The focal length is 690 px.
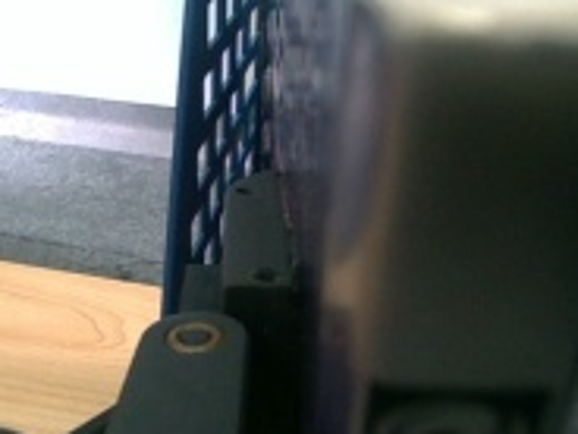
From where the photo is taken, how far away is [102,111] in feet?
5.99

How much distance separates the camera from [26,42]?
1.76 metres

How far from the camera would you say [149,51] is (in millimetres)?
1720

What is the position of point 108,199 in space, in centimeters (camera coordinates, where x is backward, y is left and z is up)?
(-154.1, 41.4, 4.1)

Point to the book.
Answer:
(469,127)

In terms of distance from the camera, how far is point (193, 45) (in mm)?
158

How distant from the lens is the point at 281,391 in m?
0.08

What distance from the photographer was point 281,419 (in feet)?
0.27

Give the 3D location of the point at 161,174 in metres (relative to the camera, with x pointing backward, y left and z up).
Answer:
(-1.647, 0.311, 0.104)

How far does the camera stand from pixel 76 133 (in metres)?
1.79

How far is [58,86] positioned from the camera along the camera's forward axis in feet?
5.99

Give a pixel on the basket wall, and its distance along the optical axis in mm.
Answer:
[218, 1], 167 mm
